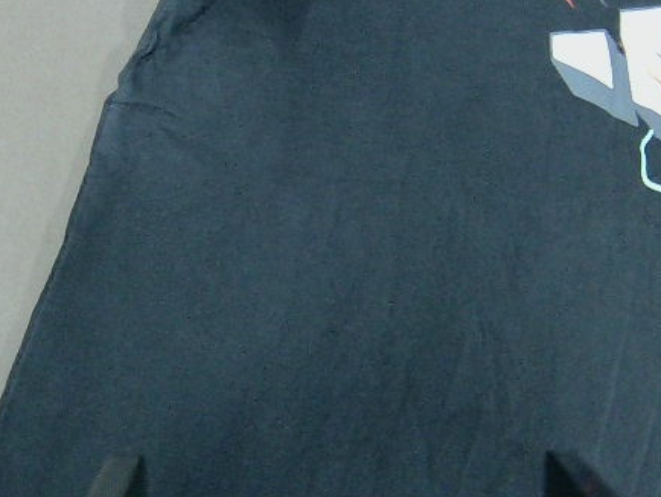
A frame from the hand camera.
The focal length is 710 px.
camera to the surface at (370, 316) distance pls
=> around 26.7 cm
I'd like to know the distance between the surface at (526, 237) and the surface at (113, 61).
=> around 17.7 cm
Find the distance between the surface at (133, 467) and the camera.
=> around 13.1 cm
Of the two, the surface at (35, 384) and the surface at (526, 237), which is closest to the camera?
=> the surface at (35, 384)
need distance the surface at (102, 253) to the surface at (133, 467)
=> around 11.6 cm
Are the camera and the surface at (102, 253) separated by more than 10 cm? Write 1 for yes and 0 for no.
=> 1
Report the depth value at the surface at (113, 61).
=> around 24.5 cm
